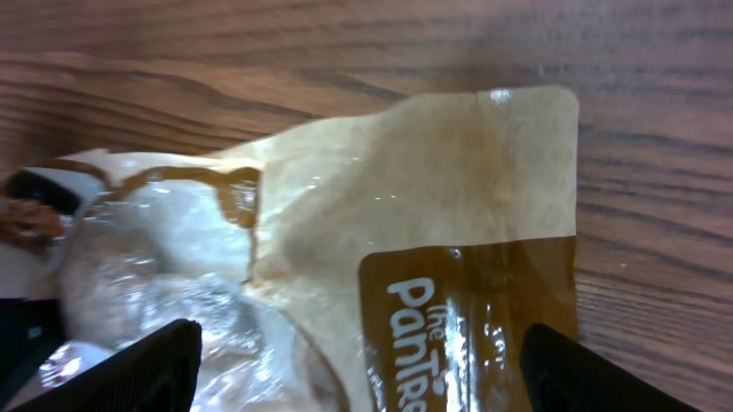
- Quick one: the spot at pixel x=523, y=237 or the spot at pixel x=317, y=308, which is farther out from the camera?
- The spot at pixel x=317, y=308
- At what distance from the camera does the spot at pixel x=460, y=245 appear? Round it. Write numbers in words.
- Twelve centimetres
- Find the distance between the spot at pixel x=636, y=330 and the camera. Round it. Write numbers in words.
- Eleven centimetres
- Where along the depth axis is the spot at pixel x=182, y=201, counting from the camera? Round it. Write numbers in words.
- Fourteen centimetres
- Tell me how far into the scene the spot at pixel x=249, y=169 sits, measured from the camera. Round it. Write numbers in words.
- Fourteen centimetres
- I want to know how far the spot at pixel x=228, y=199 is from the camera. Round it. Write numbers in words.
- Fourteen centimetres
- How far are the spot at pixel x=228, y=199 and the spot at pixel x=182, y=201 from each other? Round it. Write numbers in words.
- Two centimetres
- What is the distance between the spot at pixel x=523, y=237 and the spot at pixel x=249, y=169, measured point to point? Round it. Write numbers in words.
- Ten centimetres
